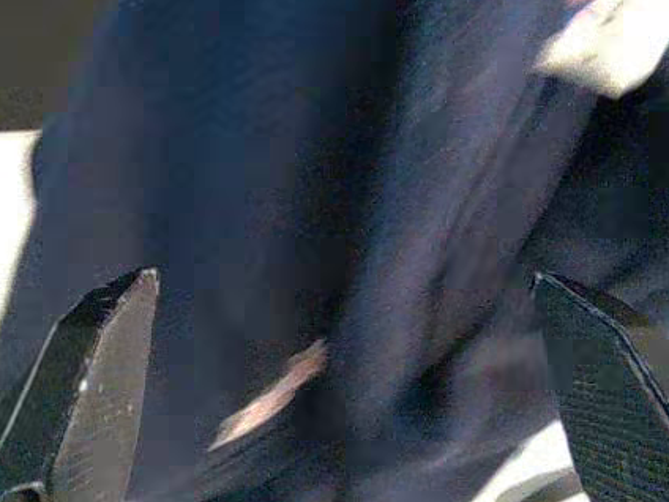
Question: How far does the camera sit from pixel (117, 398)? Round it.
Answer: 9 cm

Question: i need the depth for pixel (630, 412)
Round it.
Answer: 9 cm

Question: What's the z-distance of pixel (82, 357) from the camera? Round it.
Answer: 8 cm

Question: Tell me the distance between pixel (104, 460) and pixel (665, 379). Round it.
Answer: 7 cm

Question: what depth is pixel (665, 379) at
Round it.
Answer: 8 cm

